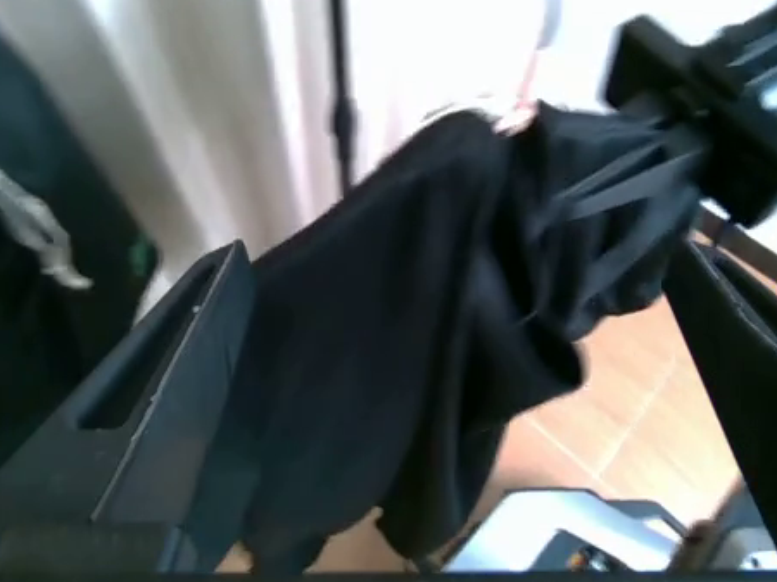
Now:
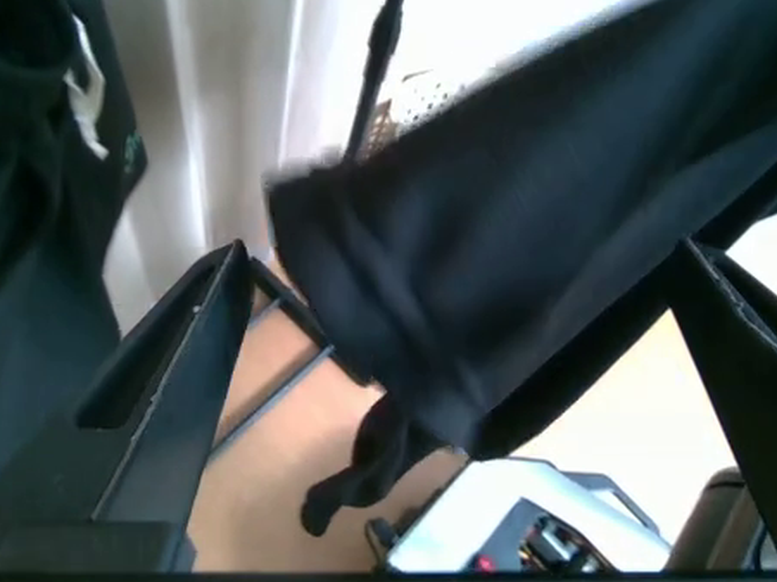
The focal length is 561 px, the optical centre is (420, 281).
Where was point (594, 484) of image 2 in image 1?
[642, 511]
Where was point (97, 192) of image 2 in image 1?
[99, 306]
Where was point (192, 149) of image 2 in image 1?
[214, 229]
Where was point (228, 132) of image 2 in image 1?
[249, 206]
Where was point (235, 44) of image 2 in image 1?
[234, 136]
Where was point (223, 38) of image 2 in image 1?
[222, 134]
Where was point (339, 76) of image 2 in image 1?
hidden
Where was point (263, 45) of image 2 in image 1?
[261, 131]
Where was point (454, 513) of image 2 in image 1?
[492, 546]
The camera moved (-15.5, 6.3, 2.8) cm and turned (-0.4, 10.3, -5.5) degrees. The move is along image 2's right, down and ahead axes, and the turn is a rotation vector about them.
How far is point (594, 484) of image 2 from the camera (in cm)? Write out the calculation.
Match in image 1: (642, 511)
Lens distortion: small
Corrected for the turn = (642, 511) rotated by (0.4, -10.3, 5.5) degrees = (510, 510)
Shift in x = 510 - 594 = -84 px
Pixels from centre = 510 - 420 = 90 px
Depth = (focal length · move right - pixels from centre · move ahead) / shift = (561 · (-15.5) - 90 · 2.8) / (-84) = (-8695.5 - 252) / (-84) = -8947.5 / (-84) = 106.5 cm
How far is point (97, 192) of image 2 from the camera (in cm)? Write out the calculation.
Match in image 1: (99, 306)
Lens distortion: small
Corrected for the turn = (99, 306) rotated by (0.4, -10.3, 5.5) degrees = (-53, 265)
Shift in x = -53 - 97 = -150 px
Pixels from centre = -53 - 420 = -473 px
Depth = (focal length · move right - pixels from centre · move ahead) / shift = (561 · (-15.5) - (-473) · 2.8) / (-150) = (-8695.5 - (-1324.4)) / (-150) = -7371.1 / (-150) = 49.1 cm
